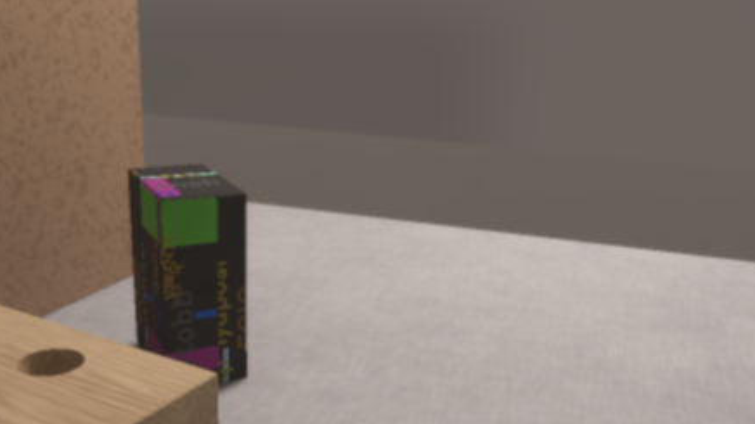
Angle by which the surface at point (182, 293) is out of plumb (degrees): 0
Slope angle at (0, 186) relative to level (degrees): 90
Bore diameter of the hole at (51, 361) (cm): 2.0
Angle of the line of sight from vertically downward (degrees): 75
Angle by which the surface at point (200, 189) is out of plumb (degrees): 88
